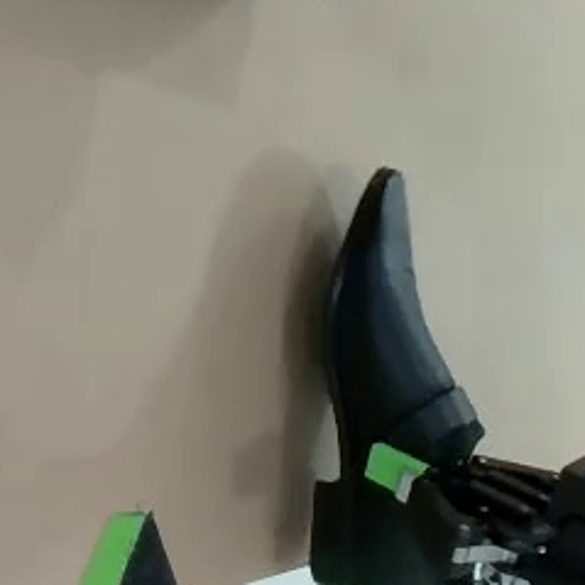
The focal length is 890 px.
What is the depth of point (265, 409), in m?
0.54
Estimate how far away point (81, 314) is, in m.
0.43
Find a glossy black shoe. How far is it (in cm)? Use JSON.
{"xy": [378, 547], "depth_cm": 52.1}
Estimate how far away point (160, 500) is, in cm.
47.7
